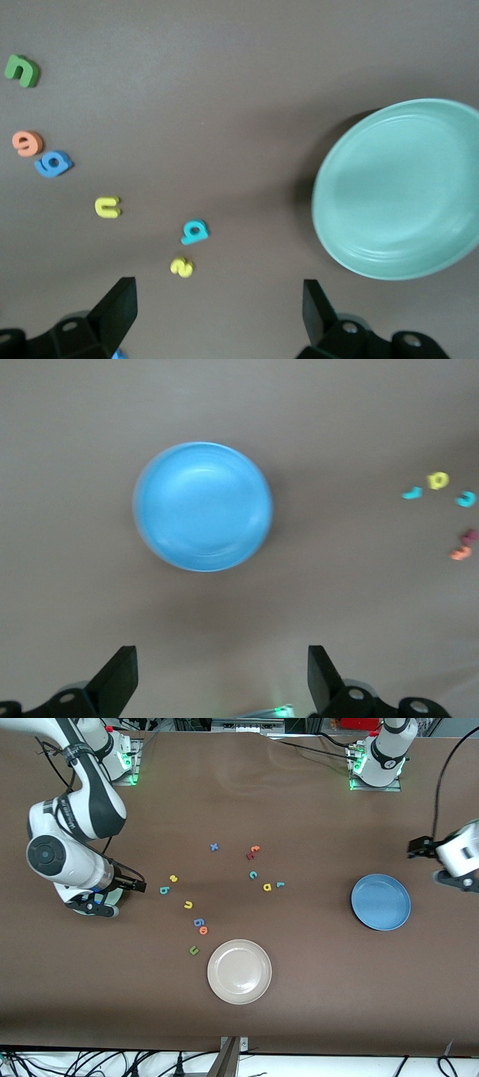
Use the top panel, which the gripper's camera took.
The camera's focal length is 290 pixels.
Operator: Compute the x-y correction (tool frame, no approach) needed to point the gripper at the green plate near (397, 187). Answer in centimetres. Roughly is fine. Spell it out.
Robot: right by eighteen centimetres, up by three centimetres
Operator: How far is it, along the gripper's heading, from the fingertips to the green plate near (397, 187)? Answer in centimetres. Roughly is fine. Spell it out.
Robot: fifteen centimetres
